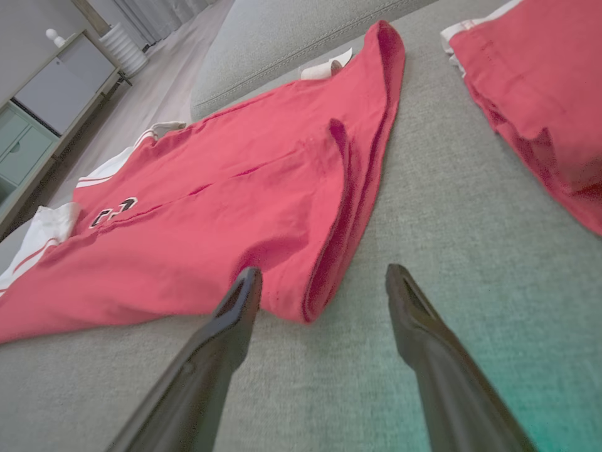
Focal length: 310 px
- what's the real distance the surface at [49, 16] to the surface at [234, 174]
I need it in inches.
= 138.6
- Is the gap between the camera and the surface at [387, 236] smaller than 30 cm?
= Yep.
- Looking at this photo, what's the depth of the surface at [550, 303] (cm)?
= 9.3
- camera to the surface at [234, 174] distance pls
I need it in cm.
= 21.2
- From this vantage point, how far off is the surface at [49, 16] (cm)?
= 260.8
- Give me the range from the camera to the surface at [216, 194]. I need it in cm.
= 20.3
